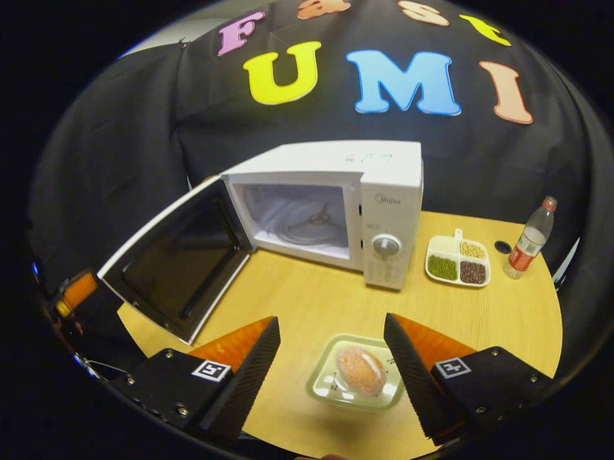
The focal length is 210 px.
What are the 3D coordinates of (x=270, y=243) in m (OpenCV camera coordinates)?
(-0.092, 0.038, 0.505)

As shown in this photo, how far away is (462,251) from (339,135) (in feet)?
1.81

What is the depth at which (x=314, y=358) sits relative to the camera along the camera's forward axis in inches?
10.76

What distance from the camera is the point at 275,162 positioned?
1.329 ft

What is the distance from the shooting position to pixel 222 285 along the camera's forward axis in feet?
1.41

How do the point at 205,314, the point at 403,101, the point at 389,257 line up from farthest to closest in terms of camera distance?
1. the point at 403,101
2. the point at 205,314
3. the point at 389,257

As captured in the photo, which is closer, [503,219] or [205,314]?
[205,314]

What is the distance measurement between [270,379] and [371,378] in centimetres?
16.2

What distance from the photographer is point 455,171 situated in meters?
0.51

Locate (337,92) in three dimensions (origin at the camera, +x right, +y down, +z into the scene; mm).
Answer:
(82, -518, 528)

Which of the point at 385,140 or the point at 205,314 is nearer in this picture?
the point at 205,314

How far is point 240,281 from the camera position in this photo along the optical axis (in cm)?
46.1

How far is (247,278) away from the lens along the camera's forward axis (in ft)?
1.53

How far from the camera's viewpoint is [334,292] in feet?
1.27

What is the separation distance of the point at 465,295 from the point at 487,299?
0.173 feet

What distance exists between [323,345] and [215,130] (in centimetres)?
98.4

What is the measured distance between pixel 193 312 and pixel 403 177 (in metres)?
0.47

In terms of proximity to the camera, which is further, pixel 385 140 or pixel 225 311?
pixel 385 140

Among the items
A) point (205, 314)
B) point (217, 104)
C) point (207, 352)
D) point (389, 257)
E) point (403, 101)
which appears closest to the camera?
point (207, 352)

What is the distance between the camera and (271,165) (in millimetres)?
384

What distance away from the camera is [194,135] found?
0.79m

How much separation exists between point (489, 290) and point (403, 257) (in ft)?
0.79

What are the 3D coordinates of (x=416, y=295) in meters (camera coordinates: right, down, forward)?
(0.207, 0.143, 0.333)
